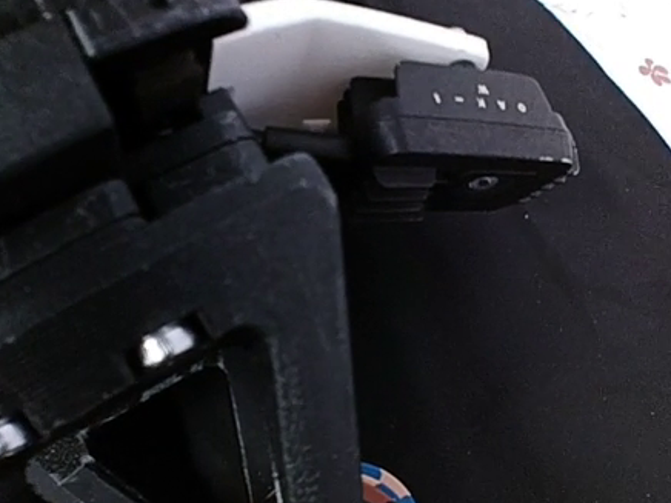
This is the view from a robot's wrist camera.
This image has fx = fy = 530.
What is the distance between the camera and the spot at column 439, row 245?
(1) 1483 millimeters
(2) 144 millimeters
(3) 313 millimeters
(4) 682 millimeters
2
Check whether the distance from the camera to the spot at column 371, row 66 is below 200 millimeters.
(1) No
(2) Yes
2
Which is the closer of the two, the spot at column 480, row 339 or the spot at column 345, row 502?
(1) the spot at column 345, row 502
(2) the spot at column 480, row 339
1
What is the depth value of the spot at column 342, row 219?
(1) 147 millimeters
(2) 85 millimeters
(3) 254 millimeters
(4) 439 millimeters
1
Camera distance of the spot at column 220, row 394?
(1) 125 millimeters
(2) 199 millimeters
1
Estimate the distance between the camera and the spot at column 410, row 179.
(1) 100 millimeters
(2) 46 millimeters
1
How far apart, point to point, are the spot at column 439, row 245 and the spot at column 345, row 502?
(1) 189 millimeters
(2) 92 millimeters
2
